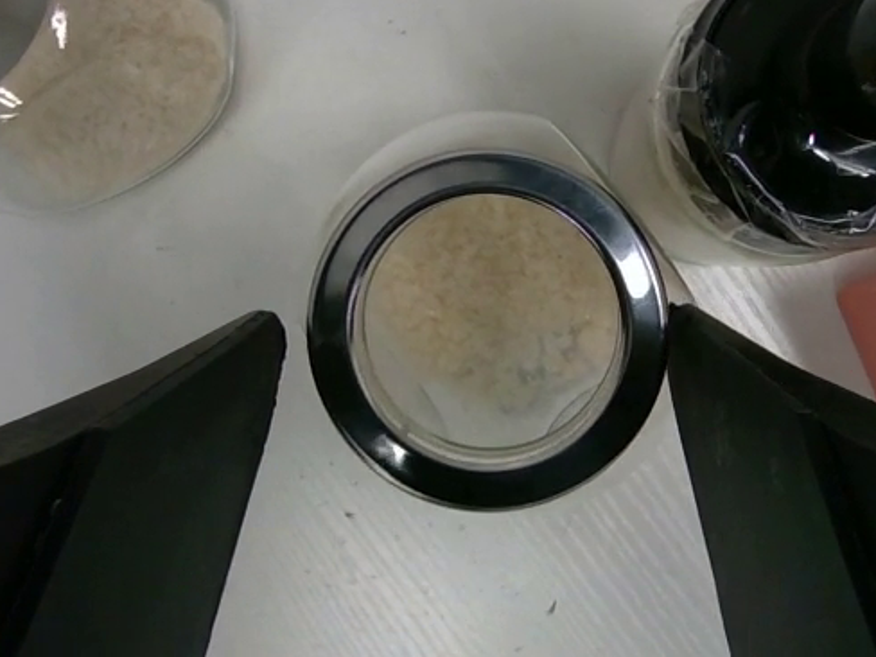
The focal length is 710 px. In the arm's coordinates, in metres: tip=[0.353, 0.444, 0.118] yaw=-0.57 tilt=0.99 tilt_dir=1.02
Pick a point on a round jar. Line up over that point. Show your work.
Round jar: at (76, 20)
Spot straight below the gripper: (492, 318)
Error right in the image: about -0.099 m
Error up in the image: about 0.075 m
Image right, in the arm's axes = (cos(yaw), sin(yaw)) = (cos(-0.57), sin(-0.57)) = (0.842, -0.540)
Image up, in the arm's axes = (-sin(yaw), cos(yaw)) = (0.540, 0.842)
Move = error right * image right + error up * image up = -0.099 * (0.842, -0.540) + 0.075 * (0.540, 0.842) = (-0.043, 0.117) m
Target = tip + move = (0.353, 0.444) + (-0.043, 0.117) = (0.310, 0.561) m
Distance to move = sqrt((-0.043)^2 + 0.117^2) = 0.125 m
Lined up to begin with (within 0.02 m)? 0.125 >= 0.02, so no
